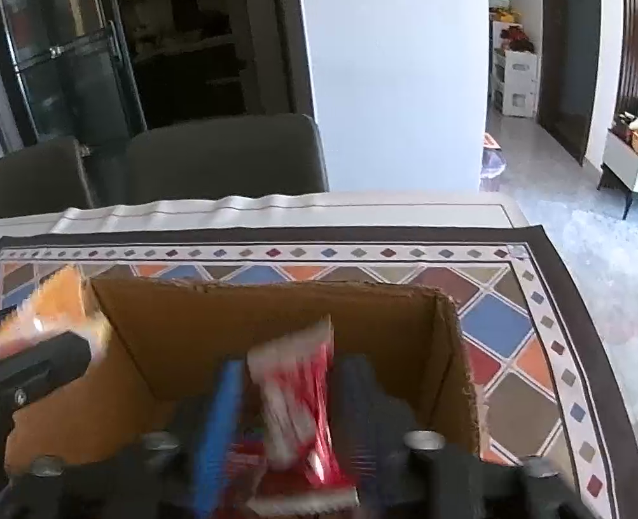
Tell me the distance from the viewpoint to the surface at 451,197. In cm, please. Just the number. 57.7
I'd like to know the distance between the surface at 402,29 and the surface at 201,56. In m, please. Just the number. 2.406
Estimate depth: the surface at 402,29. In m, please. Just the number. 1.067
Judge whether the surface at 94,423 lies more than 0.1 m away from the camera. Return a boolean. True
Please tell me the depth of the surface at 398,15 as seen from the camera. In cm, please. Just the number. 103.9
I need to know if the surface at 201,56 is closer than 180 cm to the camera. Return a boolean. False
